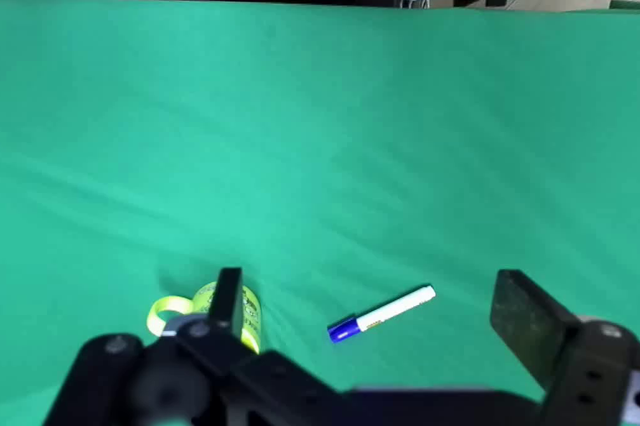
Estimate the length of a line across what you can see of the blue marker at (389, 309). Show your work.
Physical size ≈ 13.3 cm
Endpoints: (329, 335), (434, 291)
Apparent size = √((434 − 329)² + (335 − 291)²) = 114 px
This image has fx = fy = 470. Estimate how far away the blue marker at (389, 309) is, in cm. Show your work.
Depth = focal length × physical size / apparent size = 470 × 13.3 / 114 = 54.8 cm
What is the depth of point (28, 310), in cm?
54.9
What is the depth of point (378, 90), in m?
0.480
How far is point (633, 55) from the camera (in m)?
0.475
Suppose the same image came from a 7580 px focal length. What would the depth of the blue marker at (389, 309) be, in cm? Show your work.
Depth = focal length × physical size / apparent size = 7580 × 13.3 / 114 = 884.3 cm
